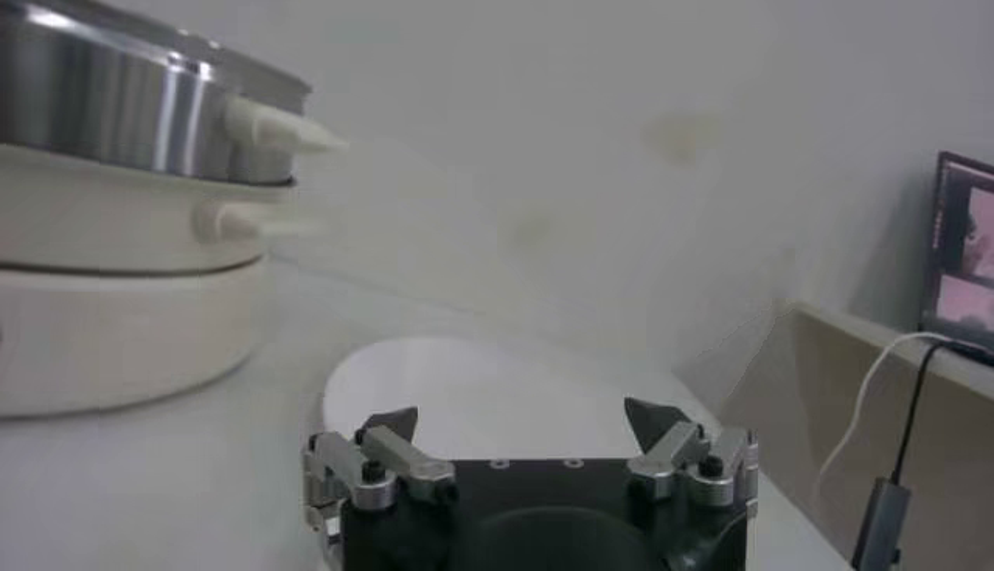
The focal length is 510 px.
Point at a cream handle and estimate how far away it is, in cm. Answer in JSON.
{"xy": [260, 126], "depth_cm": 29.5}
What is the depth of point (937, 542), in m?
0.803
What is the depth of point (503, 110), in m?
0.678
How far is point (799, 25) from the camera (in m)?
0.674
